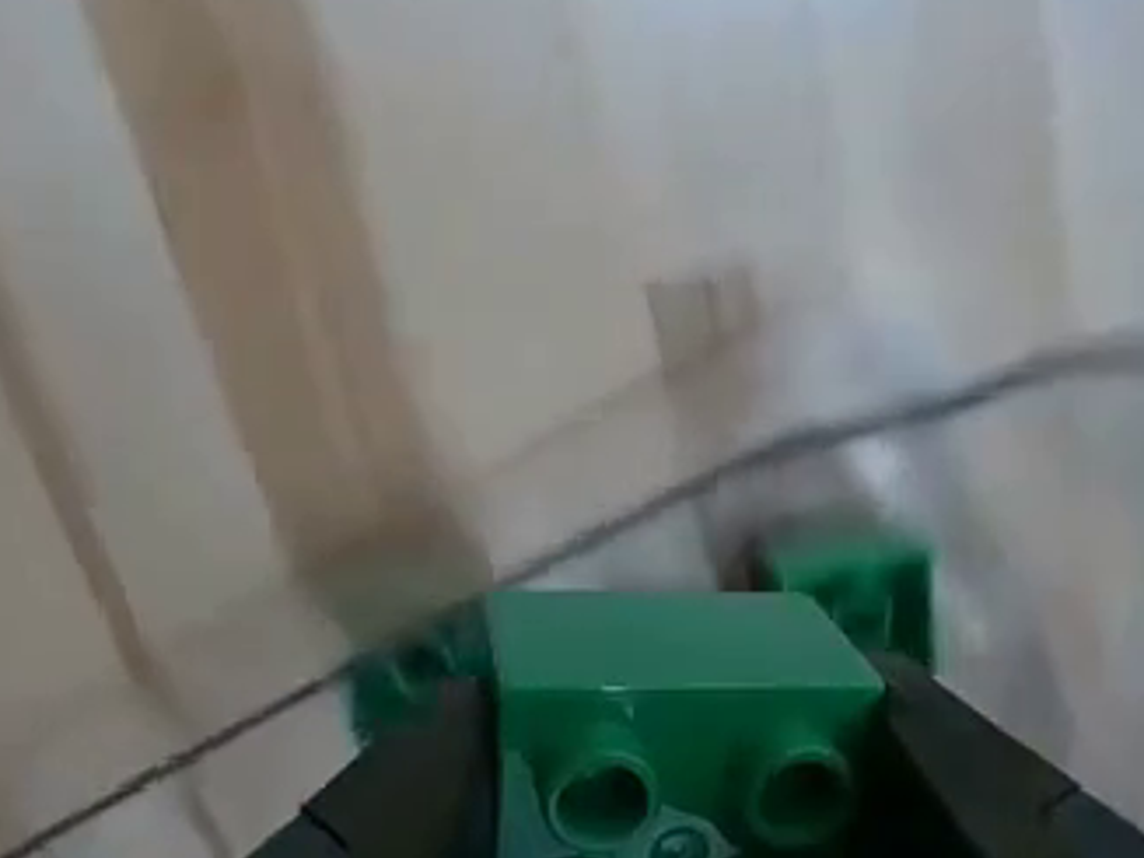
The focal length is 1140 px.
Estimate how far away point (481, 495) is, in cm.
25.2
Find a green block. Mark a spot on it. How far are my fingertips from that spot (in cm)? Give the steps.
Where the fingertips would meet: at (616, 723), depth ≈ 10.9 cm
Green block: at (683, 698), depth ≈ 8.8 cm
Forward = object depth - fingertip depth = 8.8 - 10.9 = -2.1 cm
Right of the fingertips ≈ 0.3 cm
Down from the fingertips ≈ -0.5 cm
Straight-line distance = √(forward² + right² + down²) = √((-2.1)² + 0.3² + (-0.5)²) = 2.2 cm
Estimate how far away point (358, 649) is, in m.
0.264
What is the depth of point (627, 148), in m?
0.228
